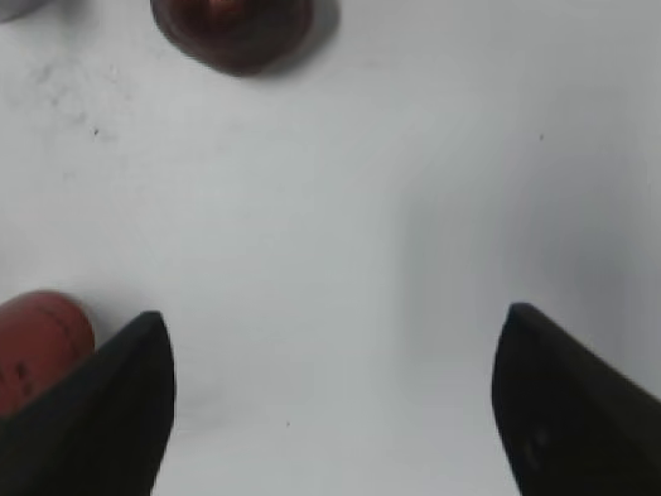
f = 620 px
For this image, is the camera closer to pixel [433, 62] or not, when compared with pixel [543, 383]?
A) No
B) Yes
A
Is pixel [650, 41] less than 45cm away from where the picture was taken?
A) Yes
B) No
A
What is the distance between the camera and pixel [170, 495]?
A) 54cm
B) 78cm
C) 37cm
C
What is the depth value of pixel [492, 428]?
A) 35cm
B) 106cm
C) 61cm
A
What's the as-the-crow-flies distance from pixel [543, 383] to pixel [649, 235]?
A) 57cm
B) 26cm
B
